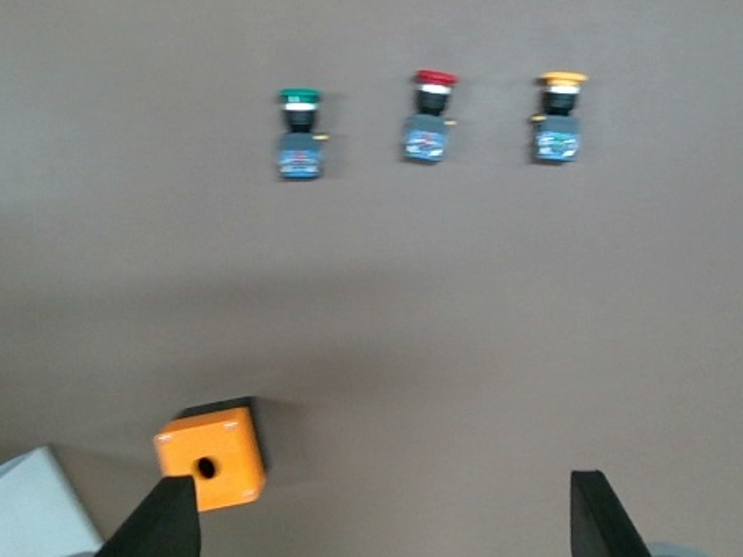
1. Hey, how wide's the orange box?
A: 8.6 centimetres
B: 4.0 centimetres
A
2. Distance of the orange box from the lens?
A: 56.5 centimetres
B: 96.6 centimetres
A
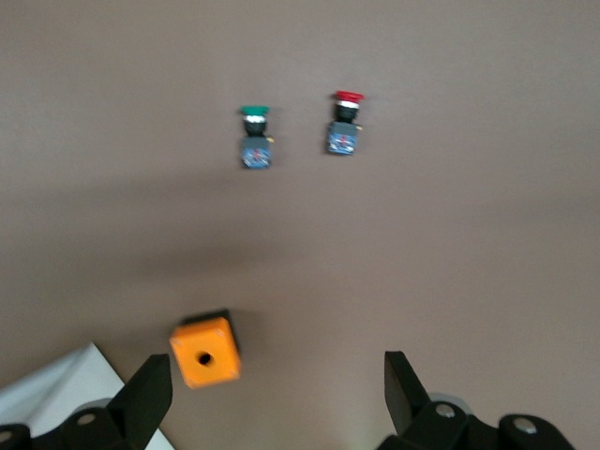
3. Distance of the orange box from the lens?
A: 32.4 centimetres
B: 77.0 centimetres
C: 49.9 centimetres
C
